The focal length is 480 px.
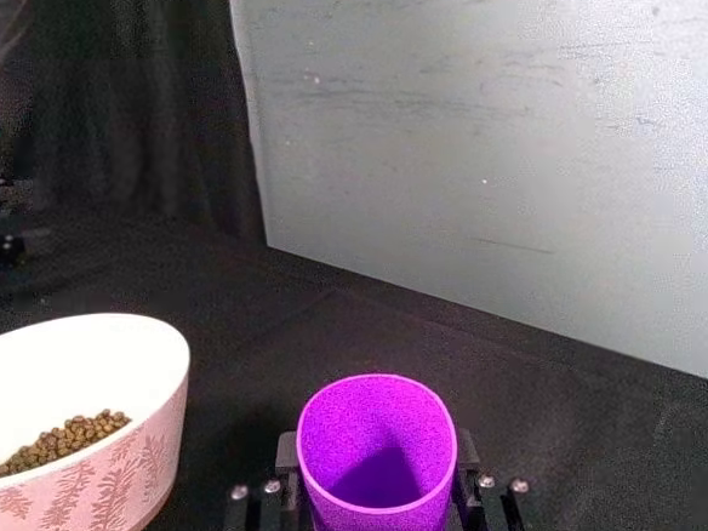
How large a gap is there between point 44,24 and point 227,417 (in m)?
0.73

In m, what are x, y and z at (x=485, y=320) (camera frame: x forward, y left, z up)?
(0.403, -0.110, -0.047)

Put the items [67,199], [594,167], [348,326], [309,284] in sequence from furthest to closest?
[67,199]
[594,167]
[309,284]
[348,326]

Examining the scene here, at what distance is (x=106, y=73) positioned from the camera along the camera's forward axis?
2.579 feet

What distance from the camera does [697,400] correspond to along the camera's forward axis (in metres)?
0.31

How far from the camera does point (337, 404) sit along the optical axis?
16.1 centimetres

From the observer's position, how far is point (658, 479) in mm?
254

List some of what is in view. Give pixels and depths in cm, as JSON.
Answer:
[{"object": "cup", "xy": [376, 460], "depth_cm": 16.8}]

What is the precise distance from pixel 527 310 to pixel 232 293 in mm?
453

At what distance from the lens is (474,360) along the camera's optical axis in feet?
1.16

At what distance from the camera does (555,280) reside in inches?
26.49

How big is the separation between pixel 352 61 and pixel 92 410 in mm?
652

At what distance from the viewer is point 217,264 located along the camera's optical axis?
0.54 meters

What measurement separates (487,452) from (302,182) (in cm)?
72.0

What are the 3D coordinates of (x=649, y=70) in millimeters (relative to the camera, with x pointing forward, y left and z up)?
(530, -323, 213)

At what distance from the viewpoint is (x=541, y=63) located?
1.950ft

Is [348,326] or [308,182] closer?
[348,326]

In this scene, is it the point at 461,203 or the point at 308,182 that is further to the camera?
the point at 308,182
